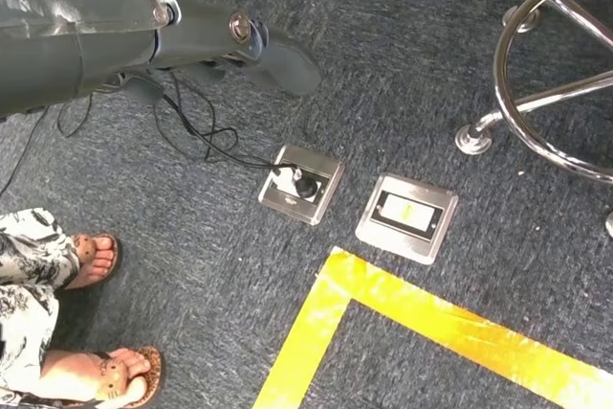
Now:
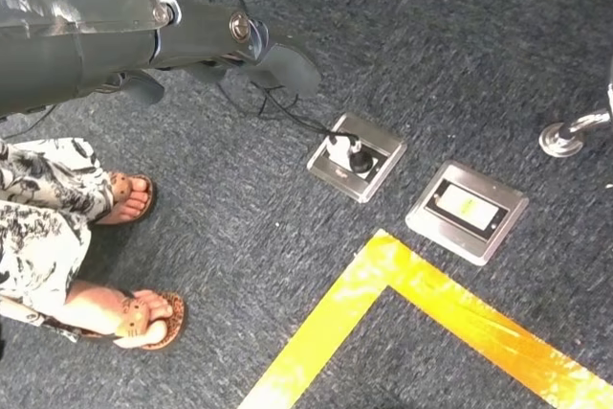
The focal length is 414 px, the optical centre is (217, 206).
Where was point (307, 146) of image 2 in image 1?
[255, 180]
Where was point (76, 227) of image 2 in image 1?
[43, 298]
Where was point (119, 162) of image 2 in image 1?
[80, 225]
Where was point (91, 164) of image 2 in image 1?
[53, 231]
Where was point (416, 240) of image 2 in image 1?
[369, 251]
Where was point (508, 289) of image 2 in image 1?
[457, 282]
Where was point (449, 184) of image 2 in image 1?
[388, 194]
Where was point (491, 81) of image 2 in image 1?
[405, 97]
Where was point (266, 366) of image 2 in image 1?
[252, 400]
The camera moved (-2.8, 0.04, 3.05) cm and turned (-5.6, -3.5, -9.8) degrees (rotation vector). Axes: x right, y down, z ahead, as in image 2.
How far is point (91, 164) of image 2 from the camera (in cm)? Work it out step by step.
Match in image 1: (53, 231)
Lens distortion: small
Without the rotation = (53, 231) rotated by (5.6, 3.5, 9.8) degrees = (83, 165)
Disparity in x = 83 - 91 = -8 px, too small to triangulate
Depth ≈ 92.5 cm
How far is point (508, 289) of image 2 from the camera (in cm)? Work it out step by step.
Match in image 1: (457, 282)
Lens distortion: small
Without the rotation = (457, 282) rotated by (5.6, 3.5, 9.8) degrees = (474, 285)
Disparity in x = 474 - 508 = -34 px
Pixels from centre = 474 - 217 = 257 px
Depth = (focal length × move right - pixels from centre × move ahead) / disparity = (414 × (-2.8) - 257 × 3.05) / (-34) = (-1159.2 - 783.85) / (-34) = -1943.05 / (-34) = 57.1 cm
